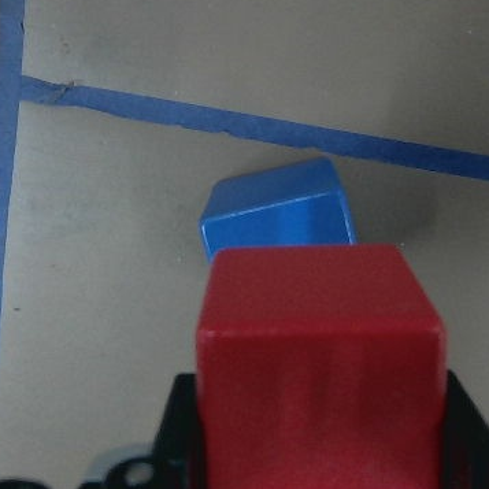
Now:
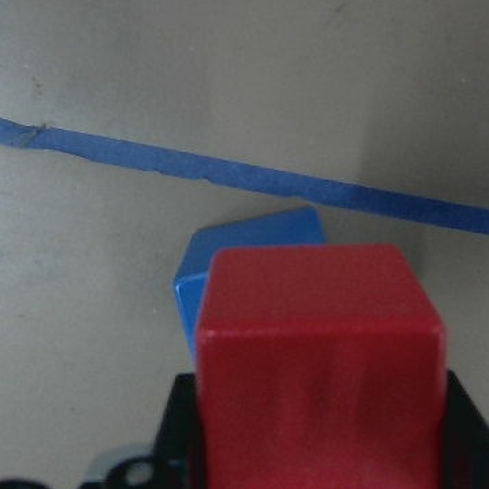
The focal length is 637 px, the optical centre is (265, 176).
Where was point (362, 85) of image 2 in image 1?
[373, 39]
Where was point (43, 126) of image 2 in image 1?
[71, 84]
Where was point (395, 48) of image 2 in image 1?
[404, 2]
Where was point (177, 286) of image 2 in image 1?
[203, 227]
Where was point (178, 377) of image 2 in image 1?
on the gripper
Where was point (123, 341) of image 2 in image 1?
[150, 289]
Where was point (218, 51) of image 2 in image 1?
[236, 8]
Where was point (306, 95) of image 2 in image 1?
[320, 49]
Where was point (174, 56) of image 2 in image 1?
[194, 14]
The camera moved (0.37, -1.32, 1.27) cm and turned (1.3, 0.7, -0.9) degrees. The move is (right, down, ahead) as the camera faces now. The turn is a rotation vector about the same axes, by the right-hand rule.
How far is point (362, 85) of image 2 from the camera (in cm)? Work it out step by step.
Same point in image 1: (373, 39)
Lens distortion: small
Corrected for the turn = (373, 39) rotated by (-1.3, -0.7, 0.9) degrees = (367, 56)
Disparity in y = 56 - 85 = -29 px
Pixels from centre = 56 - 176 = -120 px
Depth = (focal length * move down - pixels from centre * move ahead) / disparity = (637 * (-1.32) - (-120) * 1.27) / (-29) = (-840.84 - (-152.4)) / (-29) = -688.44 / (-29) = 23.7 cm
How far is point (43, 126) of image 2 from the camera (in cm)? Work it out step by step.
Same point in image 1: (71, 84)
Lens distortion: small
Corrected for the turn = (71, 84) rotated by (-1.3, -0.7, 0.9) degrees = (64, 95)
Disparity in y = 95 - 126 = -31 px
Pixels from centre = 95 - 176 = -81 px
Depth = (focal length * move down - pixels from centre * move ahead) / disparity = (637 * (-1.32) - (-81) * 1.27) / (-31) = (-840.84 - (-102.87)) / (-31) = -737.97 / (-31) = 23.8 cm
